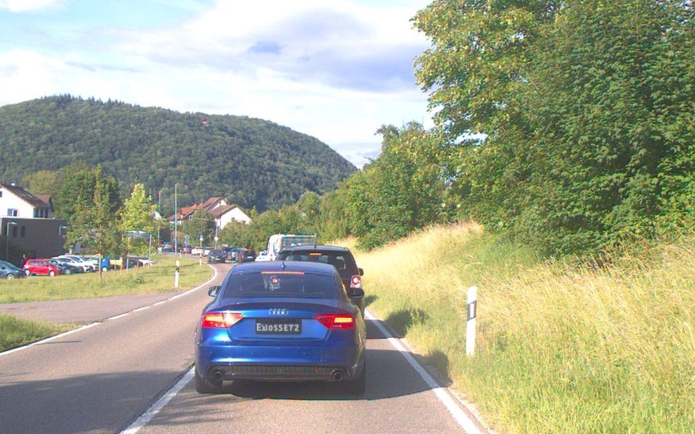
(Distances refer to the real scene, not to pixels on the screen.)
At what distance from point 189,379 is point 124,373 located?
3.25ft

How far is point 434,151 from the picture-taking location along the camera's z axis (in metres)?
29.4

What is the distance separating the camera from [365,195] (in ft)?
220

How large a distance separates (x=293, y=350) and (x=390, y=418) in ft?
3.83

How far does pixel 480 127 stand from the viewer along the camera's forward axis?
102 feet

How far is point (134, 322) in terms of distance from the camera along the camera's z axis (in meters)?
19.3

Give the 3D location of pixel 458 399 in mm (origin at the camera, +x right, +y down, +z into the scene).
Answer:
(1179, 1850, 9730)

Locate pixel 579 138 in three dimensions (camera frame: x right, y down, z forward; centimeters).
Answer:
(504, -162, 2003)

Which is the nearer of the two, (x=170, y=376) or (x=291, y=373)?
(x=291, y=373)

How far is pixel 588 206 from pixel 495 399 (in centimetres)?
1229

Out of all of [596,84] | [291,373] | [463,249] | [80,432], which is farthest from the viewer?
[463,249]

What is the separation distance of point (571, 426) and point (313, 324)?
10.2ft

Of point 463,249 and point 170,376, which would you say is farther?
point 463,249

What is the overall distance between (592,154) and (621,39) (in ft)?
8.18

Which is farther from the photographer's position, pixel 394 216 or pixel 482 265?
pixel 394 216

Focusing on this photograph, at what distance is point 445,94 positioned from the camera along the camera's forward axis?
2706cm

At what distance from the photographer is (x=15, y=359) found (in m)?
12.7

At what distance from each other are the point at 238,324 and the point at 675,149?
1294 centimetres

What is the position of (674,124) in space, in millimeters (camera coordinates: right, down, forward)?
(6921, -1873, 19502)

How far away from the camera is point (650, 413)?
22.7ft

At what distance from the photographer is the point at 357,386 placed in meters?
9.71

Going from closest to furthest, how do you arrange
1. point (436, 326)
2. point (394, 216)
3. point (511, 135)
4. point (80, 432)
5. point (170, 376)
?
point (80, 432) → point (170, 376) → point (436, 326) → point (511, 135) → point (394, 216)

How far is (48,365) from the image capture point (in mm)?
12200
